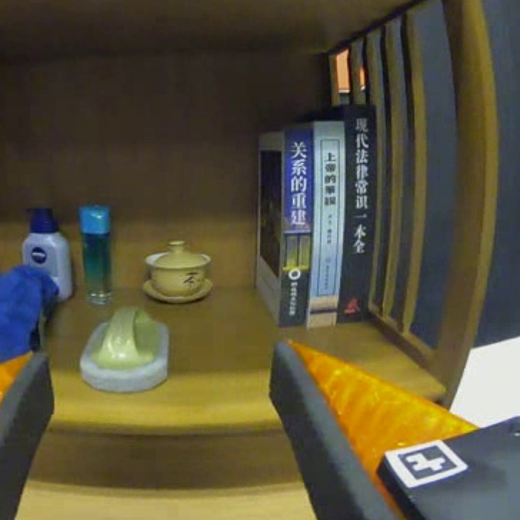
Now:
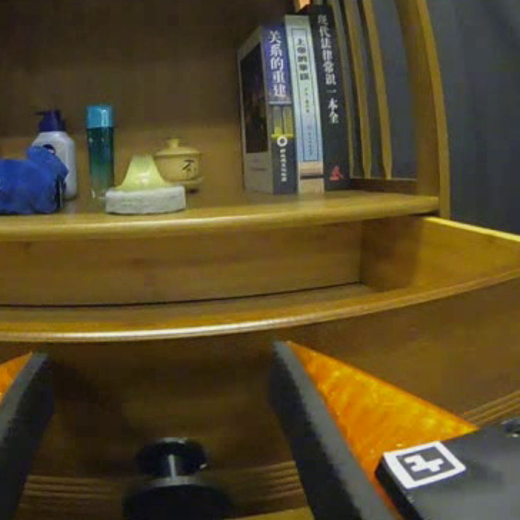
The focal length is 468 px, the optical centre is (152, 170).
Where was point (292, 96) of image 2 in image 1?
[312, 224]
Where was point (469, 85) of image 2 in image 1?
[518, 127]
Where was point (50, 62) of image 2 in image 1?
[48, 138]
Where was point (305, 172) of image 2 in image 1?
[316, 306]
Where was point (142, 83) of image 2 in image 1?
[149, 167]
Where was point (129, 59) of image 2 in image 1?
[136, 138]
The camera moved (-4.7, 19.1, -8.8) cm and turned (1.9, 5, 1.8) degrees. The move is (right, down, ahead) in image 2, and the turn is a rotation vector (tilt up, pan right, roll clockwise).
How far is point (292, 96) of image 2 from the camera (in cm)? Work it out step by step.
Match in image 1: (312, 224)
Lens distortion: too large to triangulate
Estimated depth ≈ 58.5 cm
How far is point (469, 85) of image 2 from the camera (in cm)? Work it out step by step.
Match in image 1: (518, 127)
Lens distortion: too large to triangulate
Estimated depth ≈ 133.9 cm
